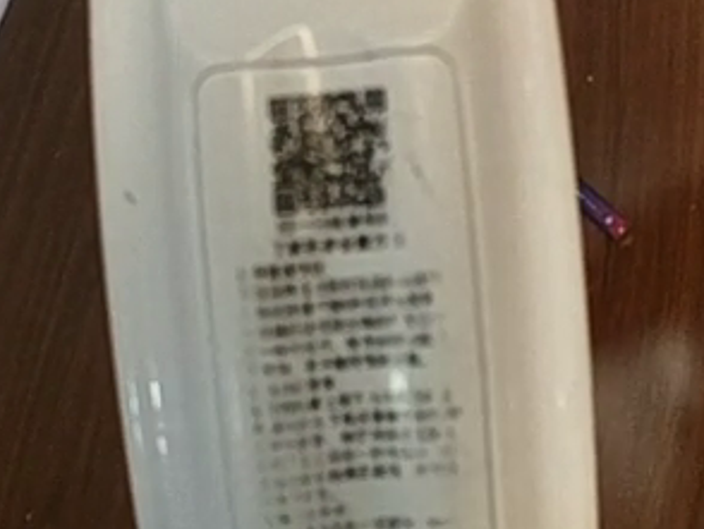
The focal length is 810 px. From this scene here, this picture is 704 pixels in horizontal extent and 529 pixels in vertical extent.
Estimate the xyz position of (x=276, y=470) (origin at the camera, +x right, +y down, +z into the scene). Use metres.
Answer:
(-0.007, 0.018, 0.070)

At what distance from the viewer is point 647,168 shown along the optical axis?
331 mm

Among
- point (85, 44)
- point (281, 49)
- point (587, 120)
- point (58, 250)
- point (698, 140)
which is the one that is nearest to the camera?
point (281, 49)

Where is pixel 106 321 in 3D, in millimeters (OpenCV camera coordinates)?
(-144, 35, 460)

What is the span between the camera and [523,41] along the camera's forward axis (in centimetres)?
7.1

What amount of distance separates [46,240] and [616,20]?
14.78 inches

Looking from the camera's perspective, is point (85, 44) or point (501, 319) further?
point (85, 44)

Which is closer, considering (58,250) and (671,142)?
(671,142)

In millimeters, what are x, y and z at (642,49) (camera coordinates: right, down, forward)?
(134, -97, 345)

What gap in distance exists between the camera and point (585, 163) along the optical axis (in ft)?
1.133

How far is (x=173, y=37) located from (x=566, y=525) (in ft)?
0.192

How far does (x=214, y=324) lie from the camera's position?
71 millimetres

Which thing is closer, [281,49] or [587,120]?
[281,49]

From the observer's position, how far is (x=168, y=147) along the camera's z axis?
0.233 ft

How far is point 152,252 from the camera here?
0.072 meters

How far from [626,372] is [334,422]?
0.886 feet

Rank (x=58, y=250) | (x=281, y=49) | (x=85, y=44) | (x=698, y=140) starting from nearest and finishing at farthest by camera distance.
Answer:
(x=281, y=49) < (x=698, y=140) < (x=58, y=250) < (x=85, y=44)

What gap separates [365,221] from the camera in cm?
7.0

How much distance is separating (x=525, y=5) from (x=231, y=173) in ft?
0.102

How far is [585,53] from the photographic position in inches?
14.15

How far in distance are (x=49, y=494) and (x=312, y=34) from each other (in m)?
0.446

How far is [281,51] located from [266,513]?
0.136 feet

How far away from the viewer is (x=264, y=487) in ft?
0.231
